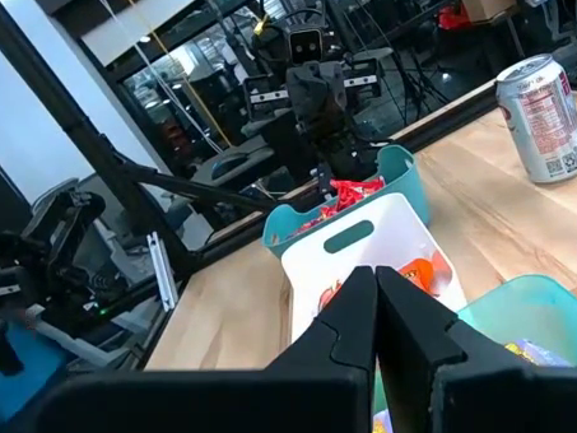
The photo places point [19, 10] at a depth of 137 inches.
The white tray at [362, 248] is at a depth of 17 inches.
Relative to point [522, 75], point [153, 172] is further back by 16 inches.
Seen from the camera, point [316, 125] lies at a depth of 27 inches.
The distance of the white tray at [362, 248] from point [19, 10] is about 160 inches.
